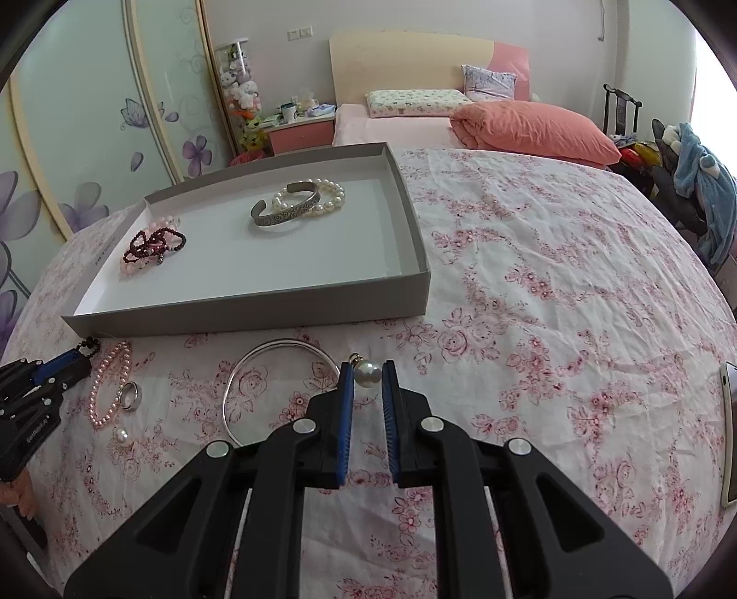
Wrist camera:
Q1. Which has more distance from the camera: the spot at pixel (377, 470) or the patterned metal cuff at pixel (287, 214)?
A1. the patterned metal cuff at pixel (287, 214)

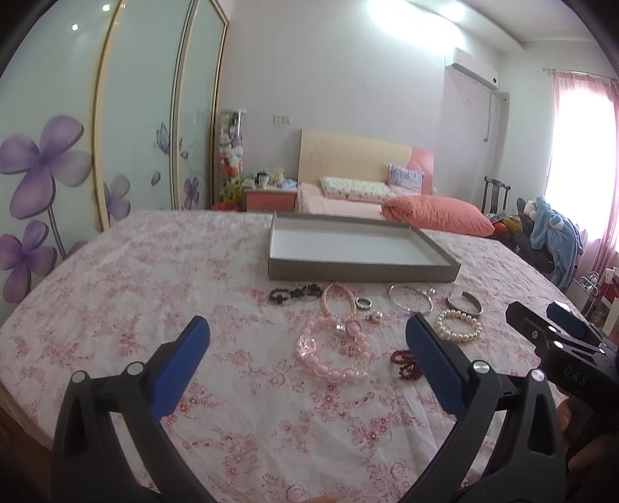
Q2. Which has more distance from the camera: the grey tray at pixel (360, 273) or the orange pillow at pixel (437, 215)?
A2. the orange pillow

